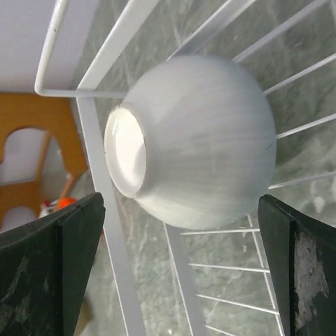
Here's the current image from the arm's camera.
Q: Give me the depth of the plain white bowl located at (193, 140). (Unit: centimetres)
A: 13.5cm
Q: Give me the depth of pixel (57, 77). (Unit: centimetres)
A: 55.4cm
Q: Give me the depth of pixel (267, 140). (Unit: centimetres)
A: 14.3cm
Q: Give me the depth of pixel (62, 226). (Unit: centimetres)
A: 9.9cm
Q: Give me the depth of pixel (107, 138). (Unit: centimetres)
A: 17.8cm
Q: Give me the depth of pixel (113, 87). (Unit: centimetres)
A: 42.0cm
